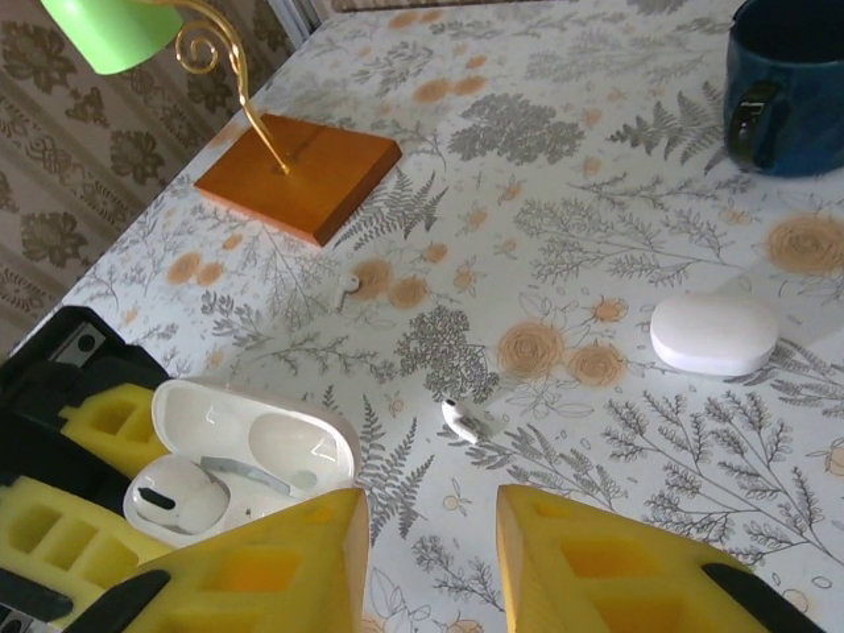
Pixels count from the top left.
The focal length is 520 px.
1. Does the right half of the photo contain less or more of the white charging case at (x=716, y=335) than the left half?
more
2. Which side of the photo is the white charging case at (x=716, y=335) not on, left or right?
left
